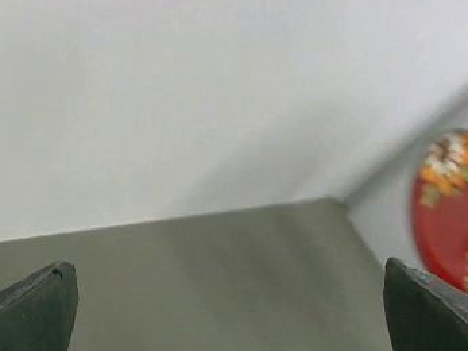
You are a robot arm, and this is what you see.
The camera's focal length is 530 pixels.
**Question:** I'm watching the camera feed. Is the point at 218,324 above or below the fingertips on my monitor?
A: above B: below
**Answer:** B

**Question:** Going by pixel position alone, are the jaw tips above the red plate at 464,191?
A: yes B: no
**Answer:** B

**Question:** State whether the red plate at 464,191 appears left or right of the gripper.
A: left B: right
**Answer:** B

